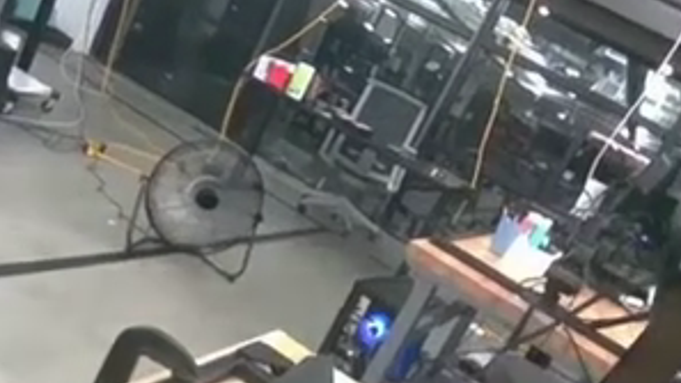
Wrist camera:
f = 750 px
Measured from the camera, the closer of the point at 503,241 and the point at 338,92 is the point at 503,241.
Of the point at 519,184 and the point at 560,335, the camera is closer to the point at 560,335.
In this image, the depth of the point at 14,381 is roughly 2.10 m.
